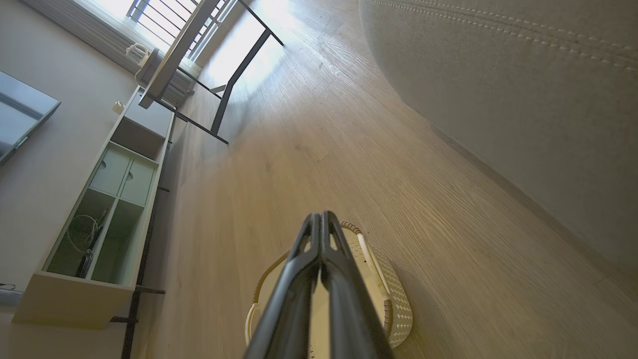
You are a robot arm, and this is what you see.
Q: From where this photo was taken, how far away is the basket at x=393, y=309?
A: Around 0.3 meters.
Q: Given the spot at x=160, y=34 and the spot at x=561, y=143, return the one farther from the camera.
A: The spot at x=160, y=34, it's more distant.
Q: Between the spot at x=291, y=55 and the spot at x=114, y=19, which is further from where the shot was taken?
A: The spot at x=114, y=19, I'd say.
